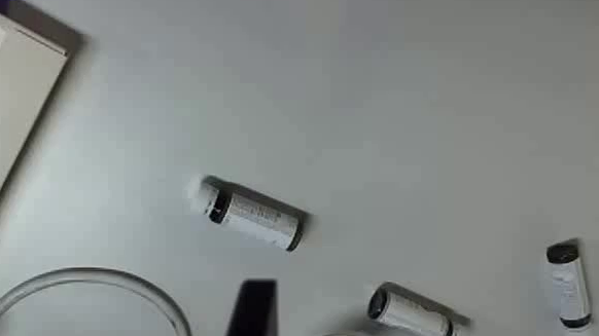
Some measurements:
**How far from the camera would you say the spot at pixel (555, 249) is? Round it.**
56 cm

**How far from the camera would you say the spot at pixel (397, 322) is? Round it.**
55 cm

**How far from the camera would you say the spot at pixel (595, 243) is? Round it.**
57 cm

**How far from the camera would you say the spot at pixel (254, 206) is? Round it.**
52 cm

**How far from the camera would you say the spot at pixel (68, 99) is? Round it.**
50 cm

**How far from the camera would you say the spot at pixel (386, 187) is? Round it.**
54 cm

